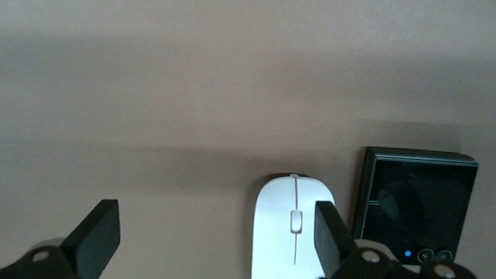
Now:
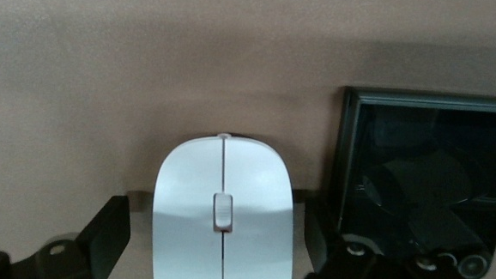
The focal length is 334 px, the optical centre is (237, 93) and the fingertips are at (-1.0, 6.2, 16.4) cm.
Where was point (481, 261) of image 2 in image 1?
[449, 254]
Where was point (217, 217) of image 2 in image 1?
[292, 224]
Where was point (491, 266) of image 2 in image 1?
[457, 258]
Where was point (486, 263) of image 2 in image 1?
[452, 255]
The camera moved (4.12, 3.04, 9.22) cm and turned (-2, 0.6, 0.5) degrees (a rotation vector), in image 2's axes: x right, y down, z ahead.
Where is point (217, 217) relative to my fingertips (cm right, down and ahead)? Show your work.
Match in image 1: (292, 224)
Lens distortion: small
Corrected for the turn = (292, 224) rotated by (2, -0.6, -0.5) degrees = (289, 210)
Disparity in x = 289 − 217 = 72 px
Pixels from centre = 289 − 237 = 52 px
Depth = (focal length × move right − pixels from centre × move ahead) ÷ disparity = (334 × 4.12 − 52 × 9.22) ÷ 72 = (1376.08 − 479.44) ÷ 72 = 896.64 ÷ 72 = 12.5 cm
Right of the camera = (x − centre x) × depth ÷ focal length = (217 − 237) × 12.5 ÷ 334 = -0.7 cm
Down from the camera = (y − centre y) × depth ÷ focal length = (217 − 93) × 12.5 ÷ 334 = 4.6 cm
Offset = (right, down, depth) − fingertips = (-0.7, 4.6, 12.5) − (-1.0, 6.2, 16.4) = (0.3, -1.6, -3.9) cm
Is that point where the fingertips would close? no
